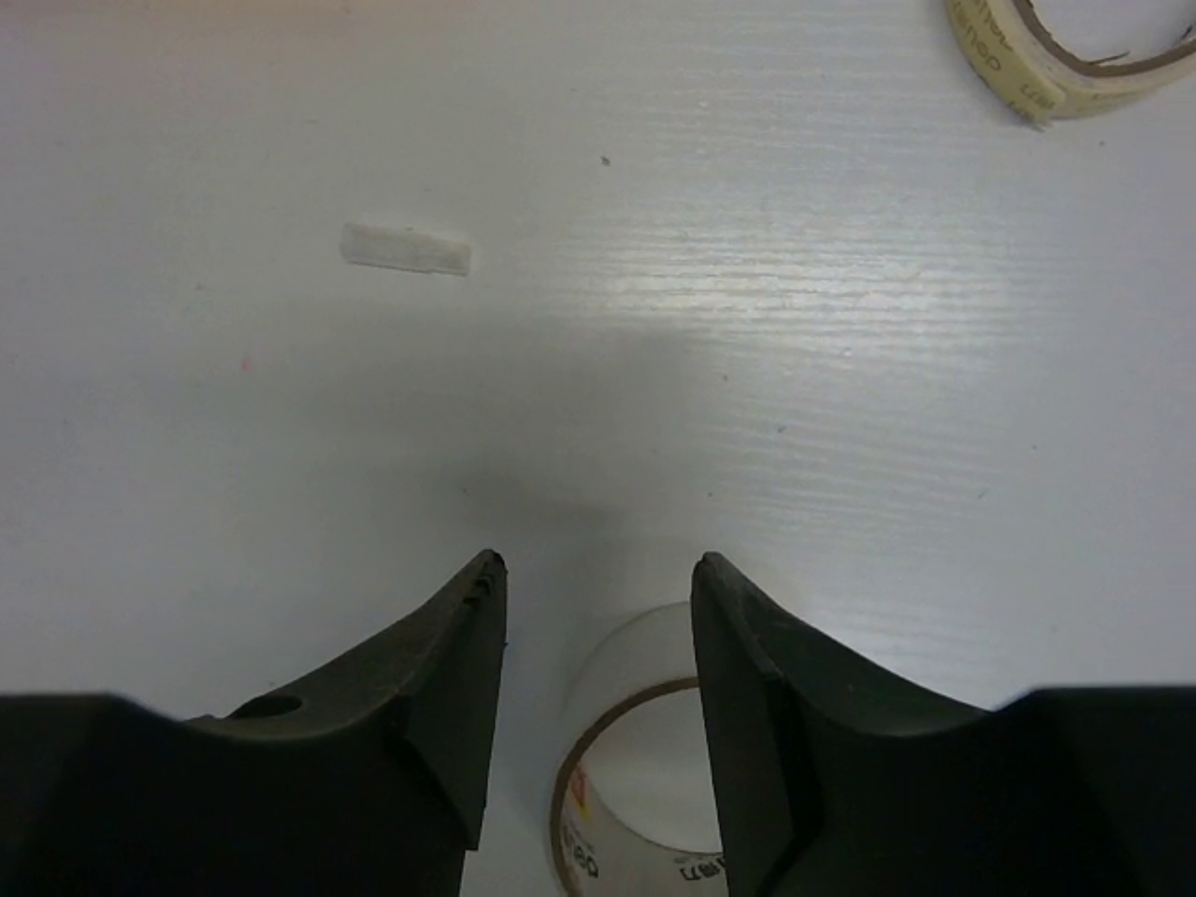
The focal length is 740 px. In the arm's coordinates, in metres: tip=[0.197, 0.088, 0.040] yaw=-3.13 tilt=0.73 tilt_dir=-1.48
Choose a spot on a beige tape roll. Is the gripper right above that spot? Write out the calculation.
Beige tape roll: pixel (1006, 45)
Spot straight below the gripper: (613, 513)
Gap right in the image ~ 0.093 m
Gap up in the image ~ 0.115 m
Image right, in the arm's axes = (cos(yaw), sin(yaw)) = (cos(-3.13), sin(-3.13)) = (-1.000, -0.012)
Image up, in the arm's axes = (-sin(yaw), cos(yaw)) = (0.012, -1.000)
Move = gap right * image right + gap up * image up = 0.093 * (-1.000, -0.012) + 0.115 * (0.012, -1.000) = (-0.092, -0.116) m
New position = tip + move = (0.197, 0.088) + (-0.092, -0.116) = (0.105, -0.028) m
Distance to move = sqrt((-0.092)**2 + (-0.116)**2) = 0.148 m
Lined up (within 0.02 m)? 0.148 >= 0.02, so no
